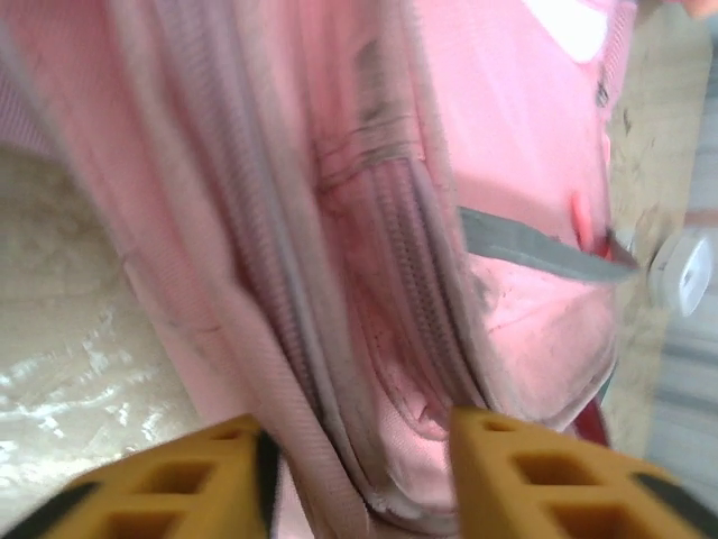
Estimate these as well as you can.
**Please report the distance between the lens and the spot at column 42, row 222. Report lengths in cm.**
13.0 cm

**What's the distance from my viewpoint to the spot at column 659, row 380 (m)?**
0.658 m

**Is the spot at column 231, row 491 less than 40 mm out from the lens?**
no

